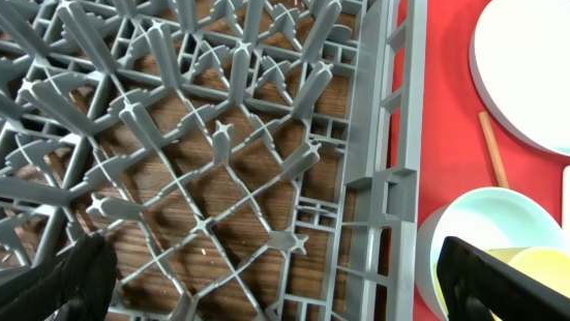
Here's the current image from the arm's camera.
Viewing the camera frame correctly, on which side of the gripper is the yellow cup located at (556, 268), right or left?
right
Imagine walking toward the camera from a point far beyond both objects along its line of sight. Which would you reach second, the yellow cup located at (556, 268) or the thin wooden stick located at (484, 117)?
the yellow cup
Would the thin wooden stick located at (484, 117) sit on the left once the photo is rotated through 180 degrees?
yes
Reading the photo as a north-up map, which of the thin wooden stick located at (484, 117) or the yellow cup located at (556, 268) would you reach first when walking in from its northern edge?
the thin wooden stick
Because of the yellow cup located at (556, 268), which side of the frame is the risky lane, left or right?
right
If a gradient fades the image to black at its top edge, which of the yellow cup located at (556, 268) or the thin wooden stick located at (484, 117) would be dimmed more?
the thin wooden stick
